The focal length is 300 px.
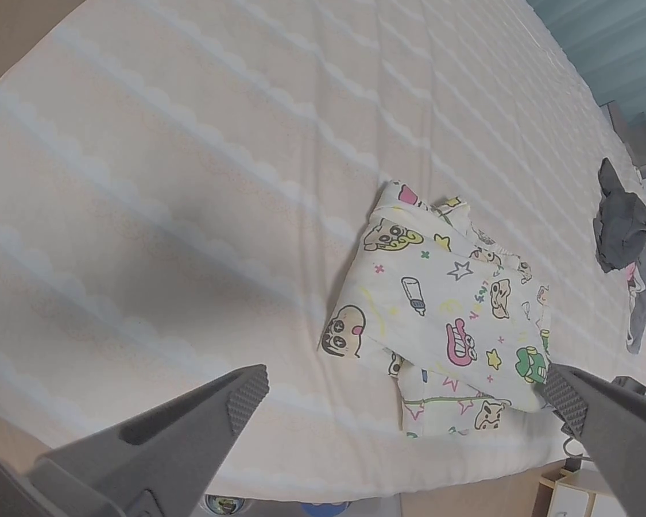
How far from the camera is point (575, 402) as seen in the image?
0.208 feet

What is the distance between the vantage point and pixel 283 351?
0.245m

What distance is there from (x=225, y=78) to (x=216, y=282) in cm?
18.3

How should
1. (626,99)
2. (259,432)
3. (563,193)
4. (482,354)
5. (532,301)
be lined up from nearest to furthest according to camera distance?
(259,432) → (482,354) → (532,301) → (563,193) → (626,99)

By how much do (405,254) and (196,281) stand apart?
168 millimetres

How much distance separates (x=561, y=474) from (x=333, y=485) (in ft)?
5.598

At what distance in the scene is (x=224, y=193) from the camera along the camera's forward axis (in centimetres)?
24.3

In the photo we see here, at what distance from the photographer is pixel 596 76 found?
0.980 metres

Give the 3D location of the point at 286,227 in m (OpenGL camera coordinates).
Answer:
(-0.032, 0.026, -0.260)

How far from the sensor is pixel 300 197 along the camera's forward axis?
0.268 meters

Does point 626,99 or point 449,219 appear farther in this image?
point 626,99

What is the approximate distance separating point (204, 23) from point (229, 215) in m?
0.202

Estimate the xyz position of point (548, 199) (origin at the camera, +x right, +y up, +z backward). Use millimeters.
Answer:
(442, 111, -473)

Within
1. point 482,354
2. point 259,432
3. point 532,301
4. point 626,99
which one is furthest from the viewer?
point 626,99

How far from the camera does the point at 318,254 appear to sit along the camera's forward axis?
269mm

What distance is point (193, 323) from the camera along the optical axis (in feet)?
0.729

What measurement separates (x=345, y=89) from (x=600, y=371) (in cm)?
83.1

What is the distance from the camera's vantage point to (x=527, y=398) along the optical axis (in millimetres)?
266

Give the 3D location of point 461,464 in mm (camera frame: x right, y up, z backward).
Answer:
(155, -264, -308)

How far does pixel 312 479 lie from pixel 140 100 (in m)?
0.351

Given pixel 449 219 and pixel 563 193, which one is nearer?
pixel 449 219

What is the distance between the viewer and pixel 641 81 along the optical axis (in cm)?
83.5

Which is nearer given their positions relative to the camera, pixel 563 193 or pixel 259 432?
pixel 259 432
